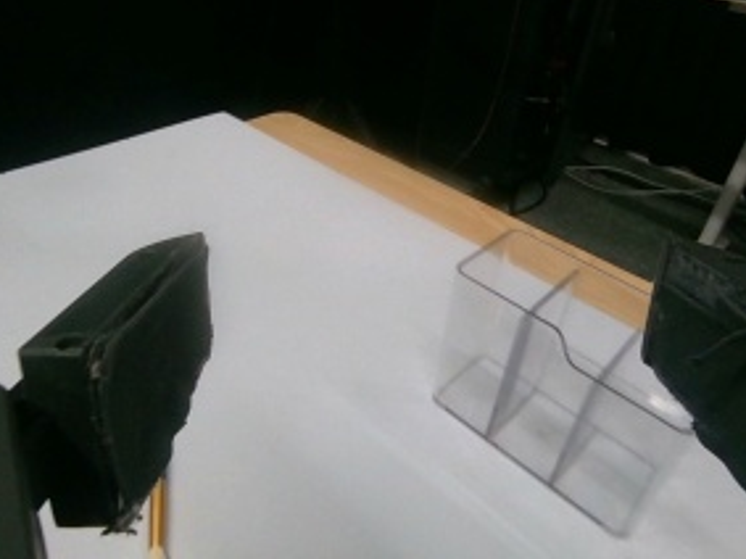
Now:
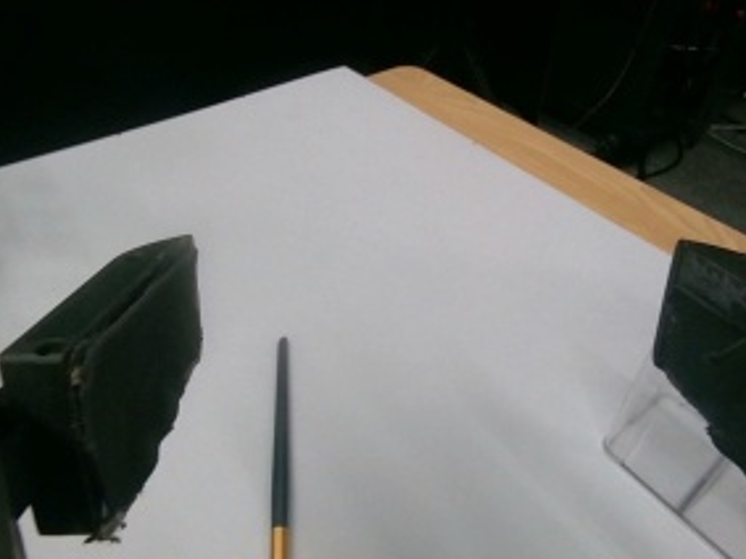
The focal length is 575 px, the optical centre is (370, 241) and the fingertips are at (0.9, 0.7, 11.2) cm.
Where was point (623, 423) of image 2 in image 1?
[448, 378]
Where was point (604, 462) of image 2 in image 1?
[433, 409]
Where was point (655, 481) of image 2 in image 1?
[472, 419]
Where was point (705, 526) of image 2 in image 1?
[508, 448]
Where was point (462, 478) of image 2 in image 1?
[321, 434]
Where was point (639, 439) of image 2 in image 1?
[462, 389]
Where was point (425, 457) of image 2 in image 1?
[291, 421]
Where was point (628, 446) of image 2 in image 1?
[454, 396]
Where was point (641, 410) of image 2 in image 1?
[463, 368]
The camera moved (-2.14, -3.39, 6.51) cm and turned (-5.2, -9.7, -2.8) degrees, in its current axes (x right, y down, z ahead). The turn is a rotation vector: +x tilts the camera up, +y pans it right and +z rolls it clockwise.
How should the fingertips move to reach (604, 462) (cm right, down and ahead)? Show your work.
Same point in image 1: (433, 409)
Lens distortion: small
Without the rotation = (433, 409) rotated by (5.2, 9.7, 2.8) degrees = (525, 363)
Shift in y = 363 − 462 = -99 px
Pixels from centre = 363 − 241 = 122 px
Depth = (focal length × move down − pixels from centre × move ahead) / shift = (575 × (-3.39) − 122 × 6.51) / (-99) = (-1949.25 − 794.22) / (-99) = -2743.47 / (-99) = 27.7 cm
Right of the camera = (x − centre x) × depth / focal length = (604 − 370) × 27.7 / 575 = 11.3 cm
Down from the camera = (y − centre y) × depth / focal length = (462 − 241) × 27.7 / 575 = 10.6 cm
Offset = (right, down, depth) − fingertips = (11.3, 10.6, 27.7) − (0.9, 0.7, 11.2) = (10.4, 9.9, 16.5) cm
Between the fingers? no
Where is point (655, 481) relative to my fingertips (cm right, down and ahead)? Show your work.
Same point in image 1: (472, 419)
Lens distortion: small
Without the rotation = (472, 419) rotated by (5.2, 9.7, 2.8) degrees = (565, 377)
Shift in y = 377 − 481 = -104 px
Pixels from centre = 377 − 241 = 136 px
Depth = (focal length × move down − pixels from centre × move ahead) / shift = (575 × (-3.39) − 136 × 6.51) / (-104) = (-1949.25 − 885.36) / (-104) = -2834.61 / (-104) = 27.3 cm
Right of the camera = (x − centre x) × depth / focal length = (655 − 370) × 27.3 / 575 = 13.5 cm
Down from the camera = (y − centre y) × depth / focal length = (481 − 241) × 27.3 / 575 = 11.4 cm
Offset = (right, down, depth) − fingertips = (13.5, 11.4, 27.3) − (0.9, 0.7, 11.2) = (12.6, 10.7, 16.1) cm
Between the fingers? no
